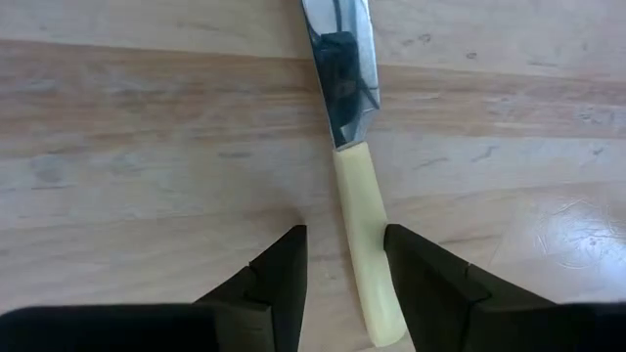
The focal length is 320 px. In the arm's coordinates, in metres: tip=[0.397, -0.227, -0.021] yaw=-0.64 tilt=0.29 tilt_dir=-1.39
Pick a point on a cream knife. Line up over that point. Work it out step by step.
Cream knife: pixel (367, 244)
Going straight down, the gripper lands at: (344, 234)
Offset right in the picture ≈ 0.002 m
Offset up in the picture ≈ 0.009 m (measured in the arm's xy plane; from this camera angle, the point appears below the landing spot)
Picture right, in the arm's axes = (cos(yaw), sin(yaw)) = (cos(-0.64), sin(-0.64)) = (0.802, -0.597)
Picture up, in the arm's axes = (-sin(yaw), cos(yaw)) = (0.597, 0.802)
Move = offset right × picture right + offset up × picture up = 0.002 × (0.802, -0.597) + 0.009 × (0.597, 0.802) = (0.007, 0.006) m
New position = tip + move = (0.397, -0.227) + (0.007, 0.006) = (0.404, -0.221) m
Distance to move = √(0.007² + 0.006²) = 0.009 m
Already lined up (within 0.02 m)? 0.009 < 0.02, so yes
